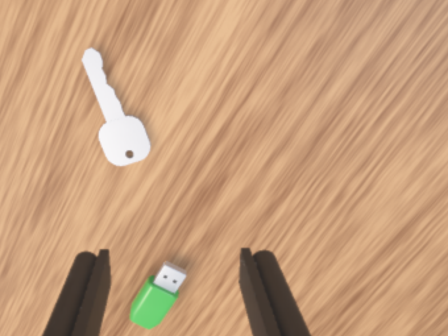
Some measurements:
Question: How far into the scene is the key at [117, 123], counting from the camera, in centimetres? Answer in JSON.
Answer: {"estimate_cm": 18.2}

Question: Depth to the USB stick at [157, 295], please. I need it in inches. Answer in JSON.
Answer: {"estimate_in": 8.0}

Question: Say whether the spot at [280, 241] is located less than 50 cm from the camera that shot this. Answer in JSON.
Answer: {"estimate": true}

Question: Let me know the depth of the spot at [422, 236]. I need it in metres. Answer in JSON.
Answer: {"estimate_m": 0.214}

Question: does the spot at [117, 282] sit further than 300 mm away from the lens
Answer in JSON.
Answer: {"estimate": false}

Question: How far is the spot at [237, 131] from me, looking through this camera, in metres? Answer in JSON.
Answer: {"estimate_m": 0.191}

